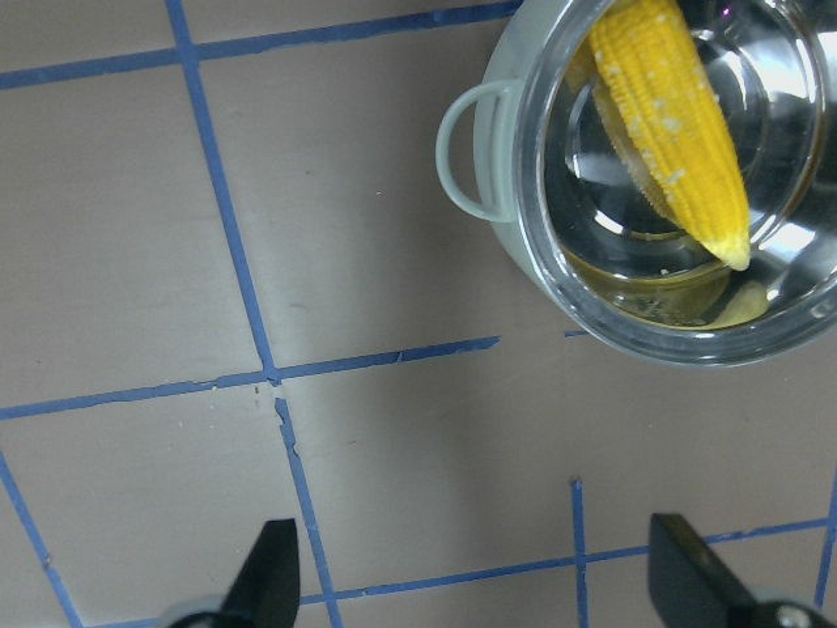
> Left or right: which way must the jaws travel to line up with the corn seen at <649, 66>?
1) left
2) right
2)
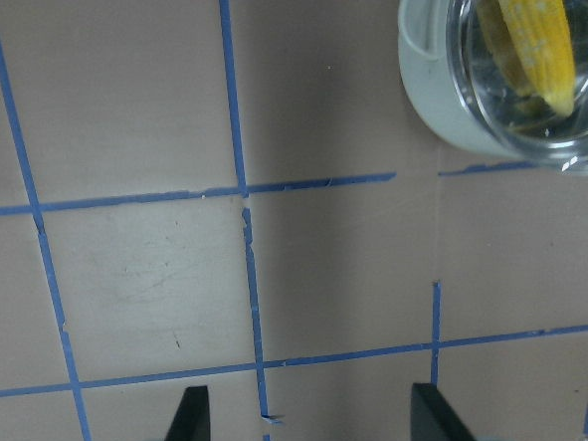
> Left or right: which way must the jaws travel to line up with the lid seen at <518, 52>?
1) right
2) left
1)
